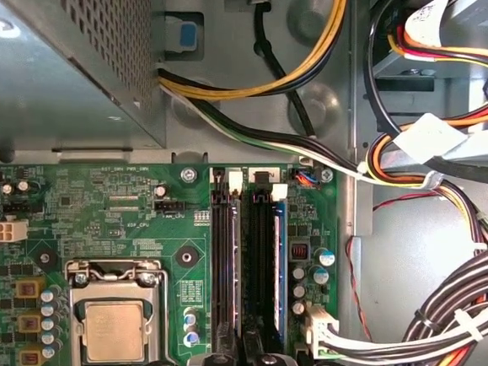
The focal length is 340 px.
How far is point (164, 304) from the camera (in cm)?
17.7
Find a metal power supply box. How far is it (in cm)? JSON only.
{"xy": [59, 76], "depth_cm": 6.8}
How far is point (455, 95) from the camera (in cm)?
18.3
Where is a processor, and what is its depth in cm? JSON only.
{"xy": [115, 330], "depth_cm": 17.3}
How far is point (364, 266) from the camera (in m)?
0.194
